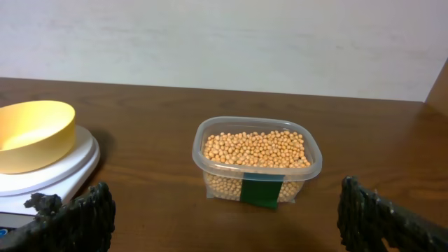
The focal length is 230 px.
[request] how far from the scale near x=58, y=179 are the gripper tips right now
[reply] About 27.6 cm.
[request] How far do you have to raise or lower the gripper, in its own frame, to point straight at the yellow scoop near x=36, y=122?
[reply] 6.2 cm down.
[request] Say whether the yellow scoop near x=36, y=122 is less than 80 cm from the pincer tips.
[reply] Yes.
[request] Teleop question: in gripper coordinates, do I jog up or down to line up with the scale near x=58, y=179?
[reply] Down.
